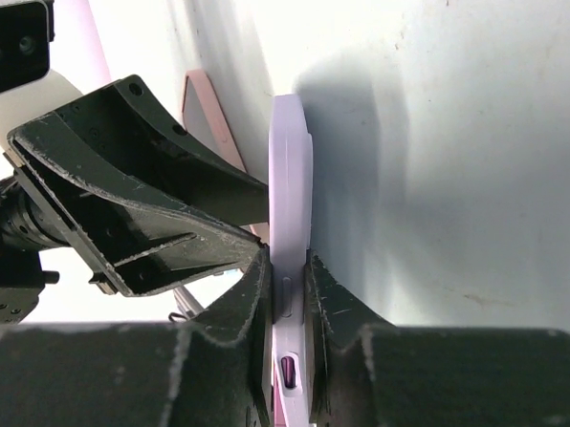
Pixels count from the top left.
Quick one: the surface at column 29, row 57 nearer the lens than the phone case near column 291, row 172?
No
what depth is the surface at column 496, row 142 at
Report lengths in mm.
91 mm
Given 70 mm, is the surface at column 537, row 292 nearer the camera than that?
No
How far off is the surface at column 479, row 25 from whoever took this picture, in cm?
8.7 cm
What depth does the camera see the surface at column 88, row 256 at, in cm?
20.0 cm
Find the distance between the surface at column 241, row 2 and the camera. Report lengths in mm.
191 mm
